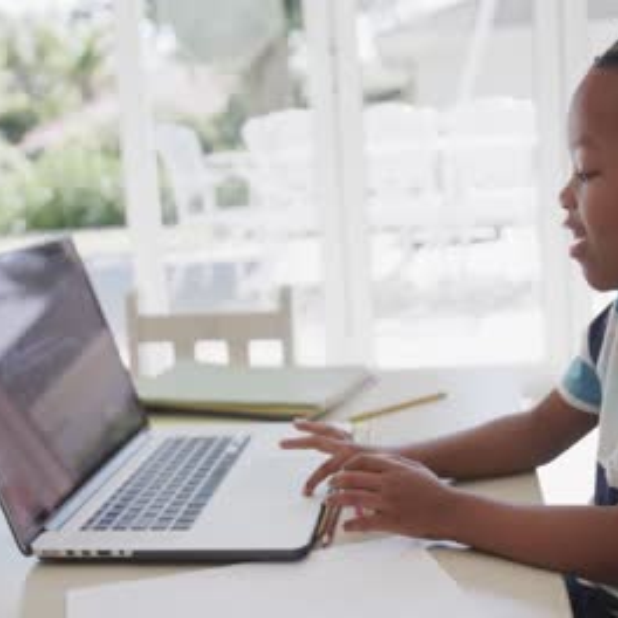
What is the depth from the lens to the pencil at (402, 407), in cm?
130.2
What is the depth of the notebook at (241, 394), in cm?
137.3
